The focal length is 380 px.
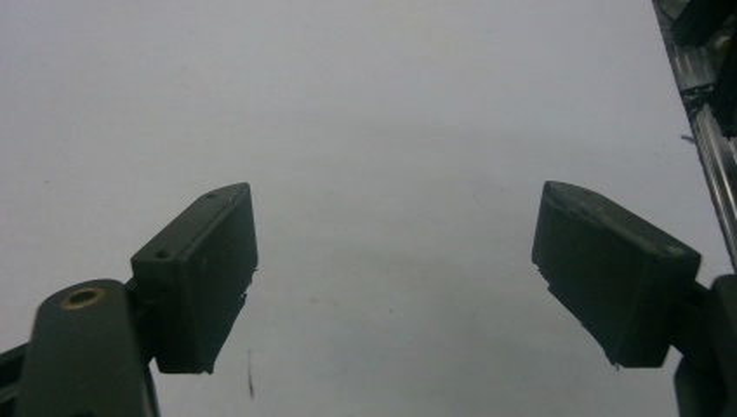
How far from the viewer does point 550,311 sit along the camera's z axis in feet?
0.418

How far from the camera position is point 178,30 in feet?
0.701

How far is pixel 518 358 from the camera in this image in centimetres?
12.1

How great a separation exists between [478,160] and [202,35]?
0.547ft

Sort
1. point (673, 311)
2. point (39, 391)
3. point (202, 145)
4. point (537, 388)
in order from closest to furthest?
point (39, 391) → point (673, 311) → point (537, 388) → point (202, 145)

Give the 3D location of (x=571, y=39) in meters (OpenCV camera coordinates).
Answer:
(0.102, -0.085, 0.189)

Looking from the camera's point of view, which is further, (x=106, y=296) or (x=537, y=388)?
(x=537, y=388)

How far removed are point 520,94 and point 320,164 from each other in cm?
9.8

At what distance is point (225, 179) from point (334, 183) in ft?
0.156

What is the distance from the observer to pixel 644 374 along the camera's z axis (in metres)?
0.116

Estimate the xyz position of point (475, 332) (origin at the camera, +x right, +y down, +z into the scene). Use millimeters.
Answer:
(36, 41, 125)

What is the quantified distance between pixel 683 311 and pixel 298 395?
10.2 centimetres

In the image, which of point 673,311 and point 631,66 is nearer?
point 673,311

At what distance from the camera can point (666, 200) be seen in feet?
0.474

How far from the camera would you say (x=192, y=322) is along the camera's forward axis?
0.226 ft

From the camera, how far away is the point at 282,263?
5.56 inches

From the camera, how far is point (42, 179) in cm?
16.7

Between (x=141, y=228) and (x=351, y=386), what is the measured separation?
10.4 centimetres

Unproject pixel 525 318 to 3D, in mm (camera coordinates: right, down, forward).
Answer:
(53, 37, 127)

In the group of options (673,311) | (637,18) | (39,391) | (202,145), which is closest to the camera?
(39,391)

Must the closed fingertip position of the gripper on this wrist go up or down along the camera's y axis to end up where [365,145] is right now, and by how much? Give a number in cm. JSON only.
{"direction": "up", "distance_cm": 3.4}

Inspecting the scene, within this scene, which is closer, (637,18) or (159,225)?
(159,225)

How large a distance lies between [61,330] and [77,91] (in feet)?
0.625

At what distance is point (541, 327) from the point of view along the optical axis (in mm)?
125

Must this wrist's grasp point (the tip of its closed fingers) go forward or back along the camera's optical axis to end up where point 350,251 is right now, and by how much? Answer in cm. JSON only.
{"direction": "forward", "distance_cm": 3.0}

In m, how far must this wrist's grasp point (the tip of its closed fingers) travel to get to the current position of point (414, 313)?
0.035

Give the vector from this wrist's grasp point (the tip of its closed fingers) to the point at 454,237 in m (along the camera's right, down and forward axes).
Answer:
(0.024, 0.004, 0.030)
